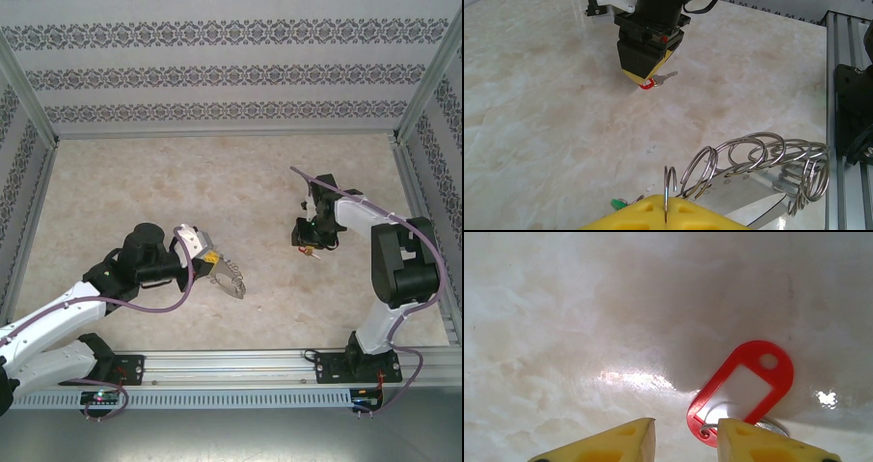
- What's the lateral misalignment of the red plastic-headed key at x=743, y=391 relative to the jaws?
Options: 2 cm to the right | 2 cm to the left
- 2 cm to the right
- The red plastic-headed key at x=743, y=391: how far above or below the gripper axis, as the wrist camera sees it? Round it.
- 1 cm up
- Range to the red plastic-headed key at x=743, y=391?
Options: 6 cm | 10 cm
- 10 cm
